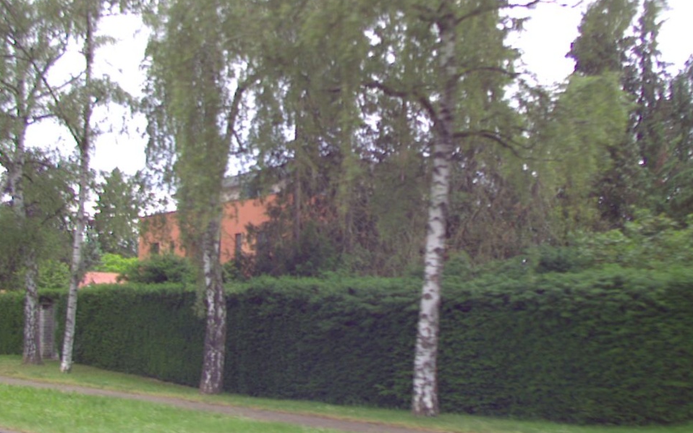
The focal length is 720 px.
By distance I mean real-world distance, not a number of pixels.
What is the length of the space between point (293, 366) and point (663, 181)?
72.1 feet

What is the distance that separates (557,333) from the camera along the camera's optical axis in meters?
12.9

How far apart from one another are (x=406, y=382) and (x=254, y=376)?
4816mm

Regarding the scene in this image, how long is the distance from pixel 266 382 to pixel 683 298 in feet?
32.0

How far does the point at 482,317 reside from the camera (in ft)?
45.2

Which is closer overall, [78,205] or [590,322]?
[590,322]

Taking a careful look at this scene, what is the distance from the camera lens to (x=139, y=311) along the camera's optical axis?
21.3 m

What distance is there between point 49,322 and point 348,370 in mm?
16539

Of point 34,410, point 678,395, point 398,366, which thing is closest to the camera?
point 34,410

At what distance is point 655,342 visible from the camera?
11864 mm

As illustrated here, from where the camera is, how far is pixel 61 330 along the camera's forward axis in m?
25.3

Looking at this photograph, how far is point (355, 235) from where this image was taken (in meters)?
22.5

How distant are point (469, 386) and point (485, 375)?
0.40m

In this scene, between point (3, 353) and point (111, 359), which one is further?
point (3, 353)

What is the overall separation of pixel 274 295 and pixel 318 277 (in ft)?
7.90

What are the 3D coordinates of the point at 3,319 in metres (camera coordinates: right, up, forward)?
(-14.43, -4.21, 29.66)

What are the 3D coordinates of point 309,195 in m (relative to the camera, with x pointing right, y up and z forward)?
(-1.29, 0.68, 25.12)

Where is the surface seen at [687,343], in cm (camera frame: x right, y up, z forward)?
(545, -198, 1158)

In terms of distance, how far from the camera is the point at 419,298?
48.7ft

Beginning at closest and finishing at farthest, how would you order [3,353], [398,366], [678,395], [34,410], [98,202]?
[34,410] < [678,395] < [398,366] < [98,202] < [3,353]

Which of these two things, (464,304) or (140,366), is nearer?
(464,304)

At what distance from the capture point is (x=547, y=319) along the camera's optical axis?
12986 mm

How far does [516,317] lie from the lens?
43.7 feet
